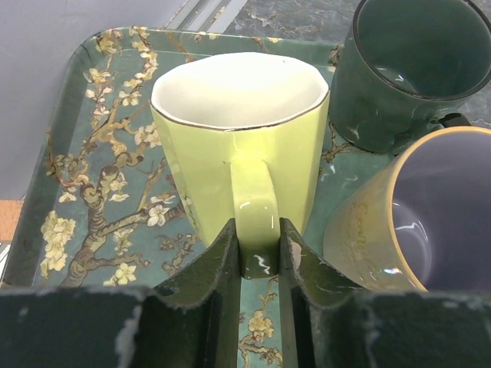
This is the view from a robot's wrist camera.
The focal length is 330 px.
Horizontal move in the image needed to bring the flowered tray near (104, 234) to the cream mug near (239, 103): right.
To place the dark green mug near (418, 59) at the flowered tray near (104, 234), the robot would have to move it horizontally to the left in the image.
toward the cream mug near (239, 103), the camera-relative depth direction for the dark green mug near (418, 59): closer
